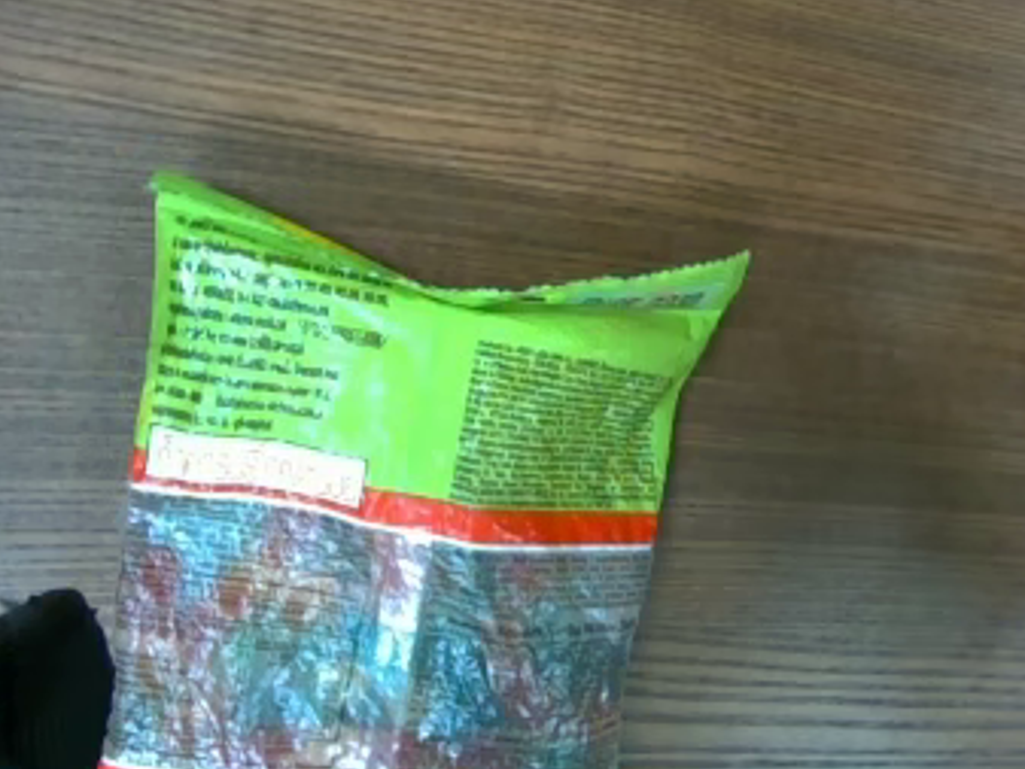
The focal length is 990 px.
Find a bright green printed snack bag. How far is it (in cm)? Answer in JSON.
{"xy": [403, 433], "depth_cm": 22.9}
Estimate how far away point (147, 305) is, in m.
0.24
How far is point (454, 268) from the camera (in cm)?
25.8
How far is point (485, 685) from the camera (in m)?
0.24
